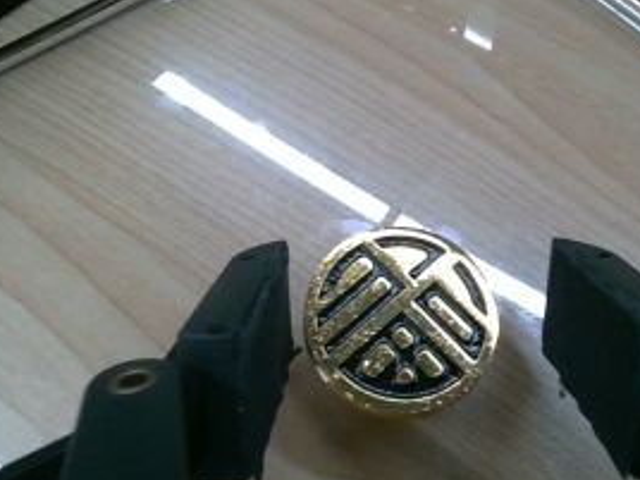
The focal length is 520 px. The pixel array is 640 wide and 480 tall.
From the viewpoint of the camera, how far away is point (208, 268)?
0.401ft

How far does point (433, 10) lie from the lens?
154 mm

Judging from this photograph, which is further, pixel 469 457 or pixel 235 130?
pixel 235 130

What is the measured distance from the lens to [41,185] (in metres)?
0.133

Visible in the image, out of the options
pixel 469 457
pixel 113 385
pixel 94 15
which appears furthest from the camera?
pixel 94 15

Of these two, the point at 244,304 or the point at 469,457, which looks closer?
the point at 244,304

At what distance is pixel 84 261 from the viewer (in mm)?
124

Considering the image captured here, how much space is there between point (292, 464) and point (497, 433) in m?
0.043

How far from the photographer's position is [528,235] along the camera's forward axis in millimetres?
123

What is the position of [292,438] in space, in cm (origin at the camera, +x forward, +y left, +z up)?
(10.7, 0.5, -4.0)

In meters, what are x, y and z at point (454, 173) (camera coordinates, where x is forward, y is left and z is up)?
(0.131, -0.035, 0.017)

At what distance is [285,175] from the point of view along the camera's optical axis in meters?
0.132

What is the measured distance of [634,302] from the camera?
0.069 meters

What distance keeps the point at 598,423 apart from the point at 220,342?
0.189 feet

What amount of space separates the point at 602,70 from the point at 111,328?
0.482 ft

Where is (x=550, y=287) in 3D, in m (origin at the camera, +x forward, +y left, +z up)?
(0.091, -0.042, -0.009)

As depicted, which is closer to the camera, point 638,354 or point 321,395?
point 638,354

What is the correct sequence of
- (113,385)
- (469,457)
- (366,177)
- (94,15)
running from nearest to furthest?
(113,385) < (469,457) < (366,177) < (94,15)

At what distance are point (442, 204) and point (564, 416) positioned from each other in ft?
0.183

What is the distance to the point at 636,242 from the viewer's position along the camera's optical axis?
0.121m

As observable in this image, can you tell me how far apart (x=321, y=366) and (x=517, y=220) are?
0.067 meters

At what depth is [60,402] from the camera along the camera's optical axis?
11.2cm

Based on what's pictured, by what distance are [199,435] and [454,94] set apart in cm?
11.1
